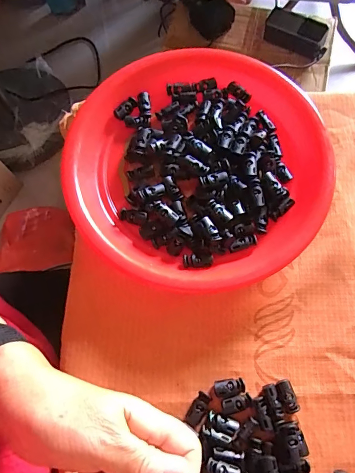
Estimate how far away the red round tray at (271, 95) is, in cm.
38.1
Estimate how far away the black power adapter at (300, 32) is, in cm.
82.8
